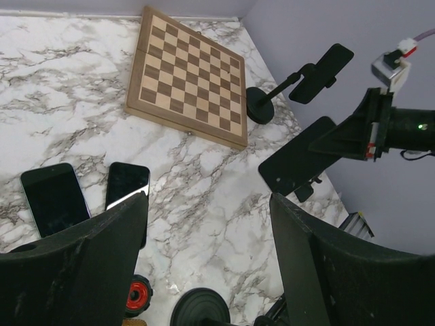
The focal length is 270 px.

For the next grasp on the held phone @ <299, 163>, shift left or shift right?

right

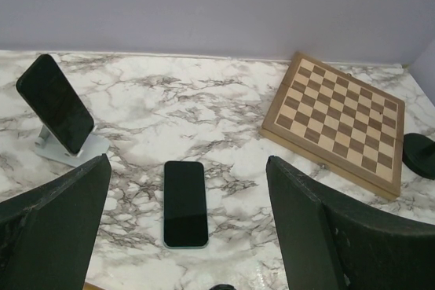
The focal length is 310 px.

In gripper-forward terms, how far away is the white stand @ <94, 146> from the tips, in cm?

23.1

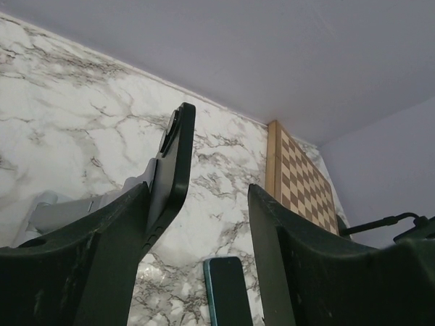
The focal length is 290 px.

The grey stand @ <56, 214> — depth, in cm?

21.2

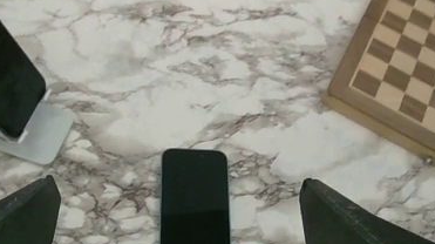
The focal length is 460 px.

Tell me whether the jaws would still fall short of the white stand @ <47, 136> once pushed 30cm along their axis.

No

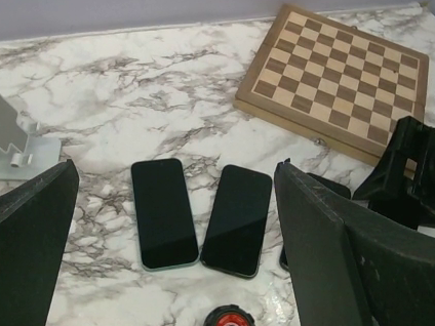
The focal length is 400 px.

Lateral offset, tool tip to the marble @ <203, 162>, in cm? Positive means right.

2.2

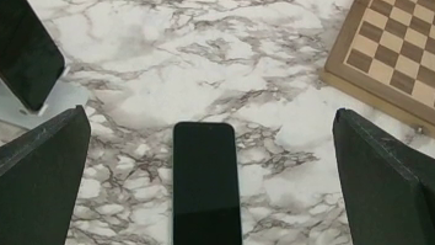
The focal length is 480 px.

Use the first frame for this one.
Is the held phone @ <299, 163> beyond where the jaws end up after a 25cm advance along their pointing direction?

No

